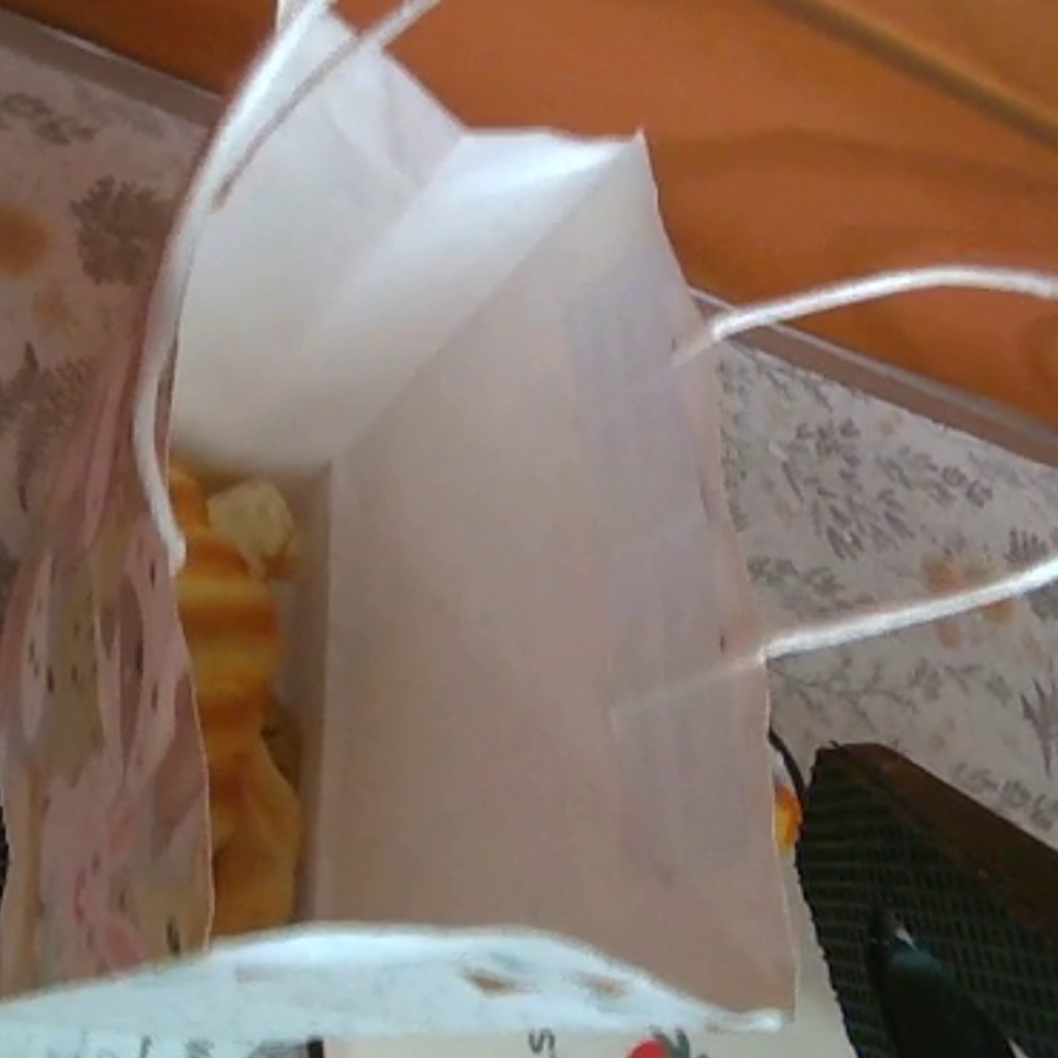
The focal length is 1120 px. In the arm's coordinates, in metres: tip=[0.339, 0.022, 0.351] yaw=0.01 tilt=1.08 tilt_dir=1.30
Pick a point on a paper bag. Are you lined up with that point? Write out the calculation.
Paper bag: at (527, 561)
Where the gripper would land if lowered straight down: (53, 959)
Offset right in the image ≈ 0.118 m
Offset up in the image ≈ 0.109 m
Image right, in the arm's axes = (cos(yaw), sin(yaw)) = (cos(0.01), sin(0.01)) = (1.000, 0.010)
Image up, in the arm's axes = (-sin(yaw), cos(yaw)) = (-0.010, 1.000)
Move = offset right × image right + offset up × image up = 0.118 × (1.000, 0.010) + 0.109 × (-0.010, 1.000) = (0.117, 0.110) m
New position = tip + move = (0.339, 0.022) + (0.117, 0.110) = (0.456, 0.132) m
Length of the move = √(0.117² + 0.110²) = 0.161 m
Lined up (within 0.02 m)? 0.161 ≥ 0.02, so no
